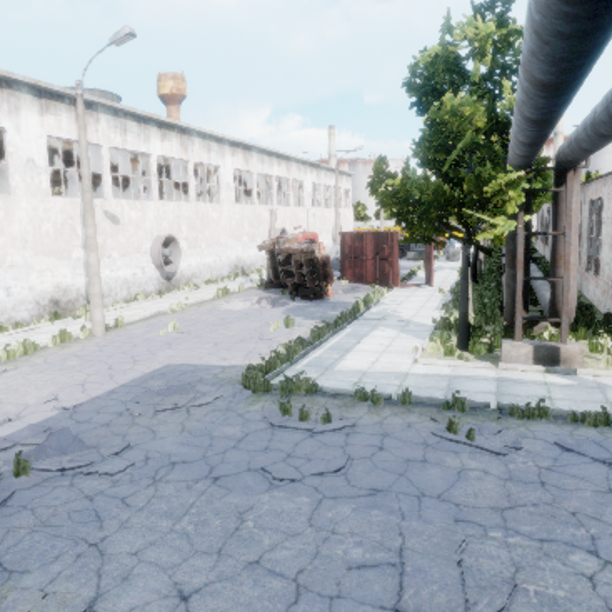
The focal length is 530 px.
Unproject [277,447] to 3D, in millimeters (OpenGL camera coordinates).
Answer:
(-523, -2409, -9145)

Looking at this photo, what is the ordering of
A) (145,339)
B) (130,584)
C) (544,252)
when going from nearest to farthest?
(130,584) < (145,339) < (544,252)

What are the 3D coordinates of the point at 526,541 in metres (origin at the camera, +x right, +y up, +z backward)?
(2.51, -2.72, -6.57)

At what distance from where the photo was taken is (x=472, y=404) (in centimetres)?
1104

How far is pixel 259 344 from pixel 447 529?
35.9ft

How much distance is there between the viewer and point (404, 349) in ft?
52.6

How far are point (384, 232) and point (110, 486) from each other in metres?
24.8

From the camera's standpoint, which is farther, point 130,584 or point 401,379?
point 401,379

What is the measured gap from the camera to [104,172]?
25.4 m

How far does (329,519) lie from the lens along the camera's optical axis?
696 centimetres

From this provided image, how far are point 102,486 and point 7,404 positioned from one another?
5.27 metres

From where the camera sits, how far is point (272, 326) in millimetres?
19118

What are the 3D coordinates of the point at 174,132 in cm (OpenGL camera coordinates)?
(-795, 1038, -3102)

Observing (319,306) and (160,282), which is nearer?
(319,306)

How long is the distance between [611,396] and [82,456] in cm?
1039

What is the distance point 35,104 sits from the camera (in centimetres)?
2111

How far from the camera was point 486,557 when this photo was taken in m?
6.24

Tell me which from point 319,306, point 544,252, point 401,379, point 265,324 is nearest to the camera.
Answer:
point 401,379

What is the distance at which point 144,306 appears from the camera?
86.0 ft

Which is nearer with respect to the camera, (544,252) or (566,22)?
(566,22)

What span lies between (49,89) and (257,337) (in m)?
14.3

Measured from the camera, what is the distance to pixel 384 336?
17.9 meters

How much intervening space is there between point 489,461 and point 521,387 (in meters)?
4.14
